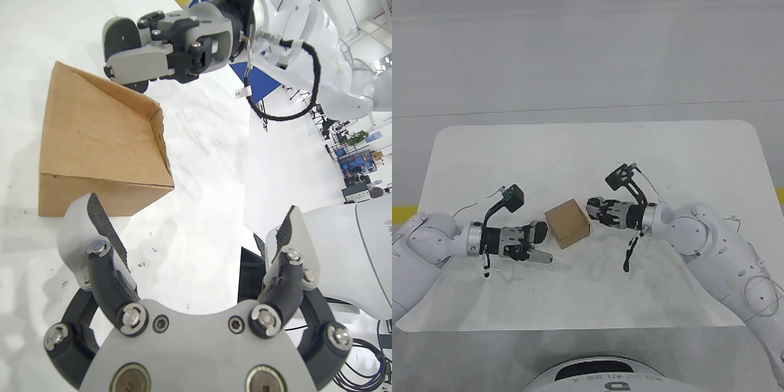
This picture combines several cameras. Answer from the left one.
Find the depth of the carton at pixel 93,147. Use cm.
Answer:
about 11.1cm
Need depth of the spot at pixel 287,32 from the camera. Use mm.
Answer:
about 208mm
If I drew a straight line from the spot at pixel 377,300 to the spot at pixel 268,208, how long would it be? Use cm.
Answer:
about 195.7cm
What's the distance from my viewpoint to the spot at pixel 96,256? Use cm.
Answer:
about 7.4cm
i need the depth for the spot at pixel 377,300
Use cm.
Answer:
about 25.0cm
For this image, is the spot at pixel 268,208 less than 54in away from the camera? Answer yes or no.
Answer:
no
